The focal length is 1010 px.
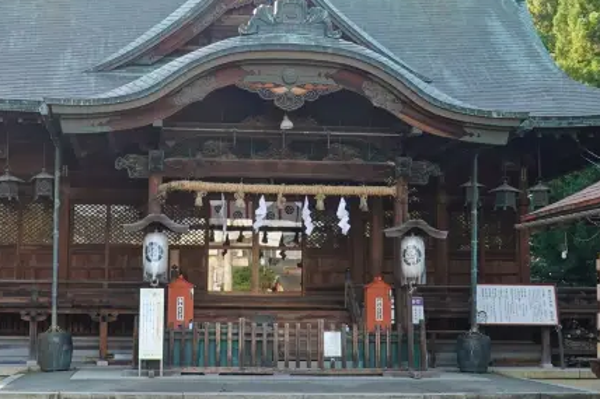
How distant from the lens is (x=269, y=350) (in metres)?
15.5

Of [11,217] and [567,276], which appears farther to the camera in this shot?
[567,276]

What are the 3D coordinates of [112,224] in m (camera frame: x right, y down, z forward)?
(-3.40, 0.46, 18.32)

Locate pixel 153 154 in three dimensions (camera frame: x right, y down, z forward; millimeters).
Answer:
(-2334, -715, 16019)

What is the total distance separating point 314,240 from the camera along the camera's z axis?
734 inches

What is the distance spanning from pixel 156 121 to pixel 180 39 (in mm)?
3326

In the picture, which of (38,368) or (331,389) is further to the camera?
(38,368)

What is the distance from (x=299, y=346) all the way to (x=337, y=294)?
3363 mm

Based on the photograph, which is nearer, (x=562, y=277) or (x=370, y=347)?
(x=370, y=347)

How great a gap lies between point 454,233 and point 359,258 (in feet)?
6.78

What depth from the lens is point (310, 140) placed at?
671 inches

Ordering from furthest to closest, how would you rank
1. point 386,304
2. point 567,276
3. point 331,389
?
point 567,276 → point 386,304 → point 331,389

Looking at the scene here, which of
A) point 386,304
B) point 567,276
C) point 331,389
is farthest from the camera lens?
point 567,276

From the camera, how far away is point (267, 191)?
16.3 meters

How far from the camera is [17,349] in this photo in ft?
57.1

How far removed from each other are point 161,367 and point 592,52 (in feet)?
59.1

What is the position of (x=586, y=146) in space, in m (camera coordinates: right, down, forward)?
(5.27, -0.99, 18.82)

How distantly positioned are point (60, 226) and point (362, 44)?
253 inches

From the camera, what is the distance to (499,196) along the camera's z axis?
58.4ft

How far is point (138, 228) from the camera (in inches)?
601

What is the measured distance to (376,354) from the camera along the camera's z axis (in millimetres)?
15652

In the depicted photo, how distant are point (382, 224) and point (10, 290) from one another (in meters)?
6.49

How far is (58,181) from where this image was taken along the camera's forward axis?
16.5 meters
